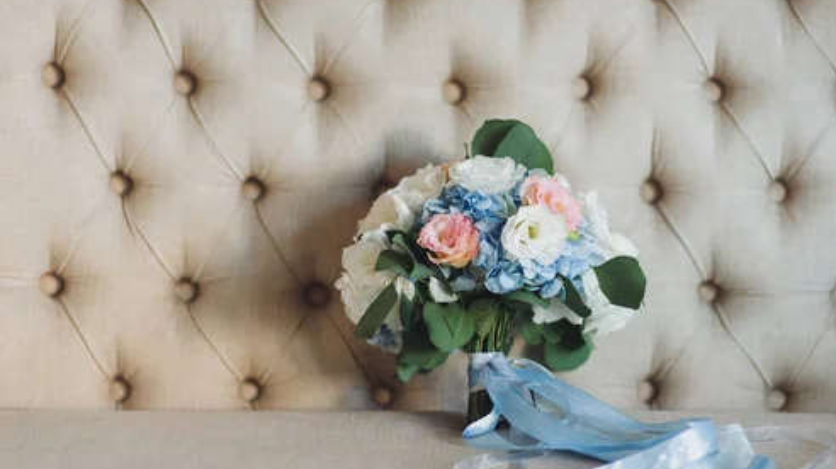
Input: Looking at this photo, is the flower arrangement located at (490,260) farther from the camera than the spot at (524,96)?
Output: nope
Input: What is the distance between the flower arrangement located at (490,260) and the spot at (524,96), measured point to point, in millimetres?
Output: 248 mm
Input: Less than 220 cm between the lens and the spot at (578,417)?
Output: yep
